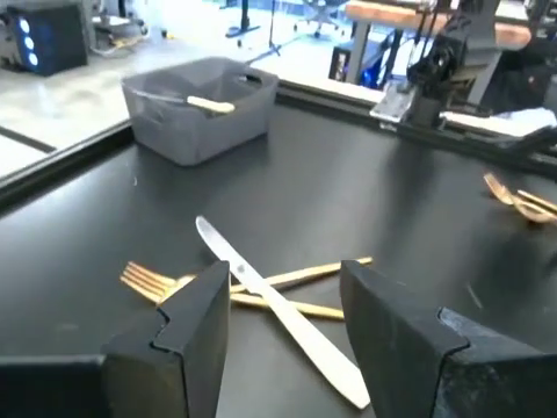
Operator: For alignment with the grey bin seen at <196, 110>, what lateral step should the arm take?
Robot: Left 7.7 centimeters.
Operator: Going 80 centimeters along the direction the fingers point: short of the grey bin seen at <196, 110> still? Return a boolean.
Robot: False
